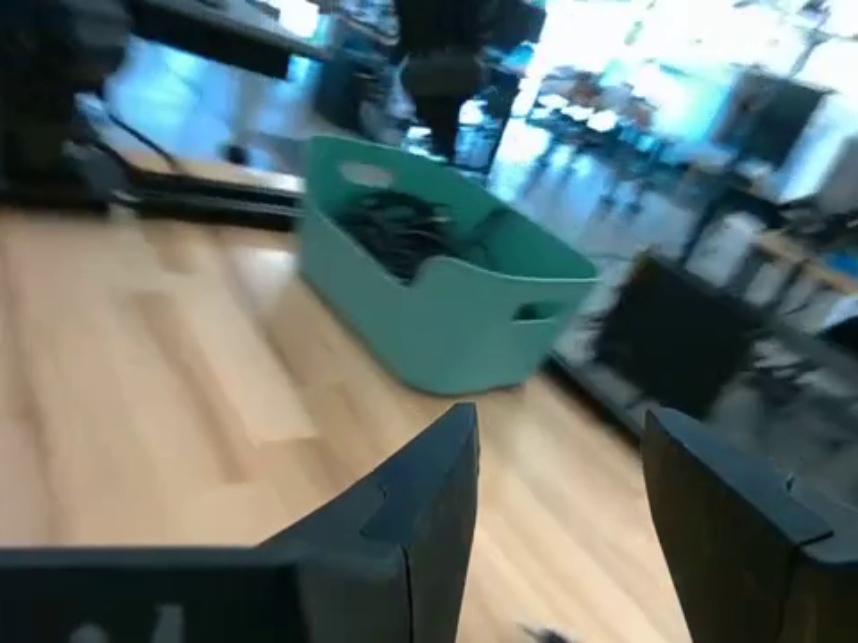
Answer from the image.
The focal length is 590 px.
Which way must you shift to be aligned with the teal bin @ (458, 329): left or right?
left
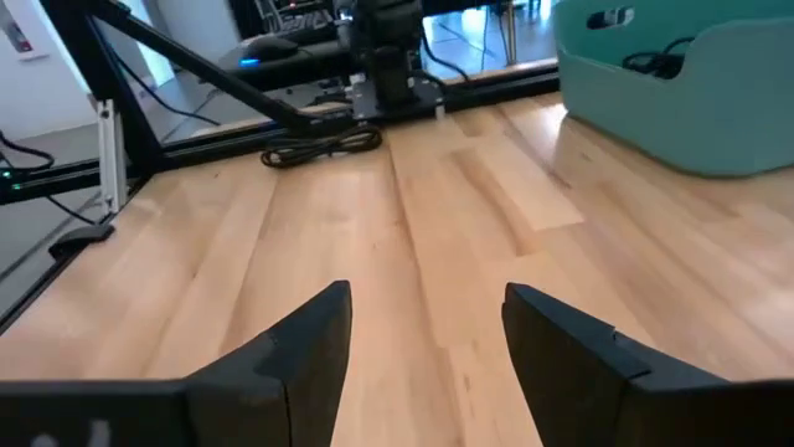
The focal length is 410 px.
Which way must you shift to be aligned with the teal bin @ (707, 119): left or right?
right
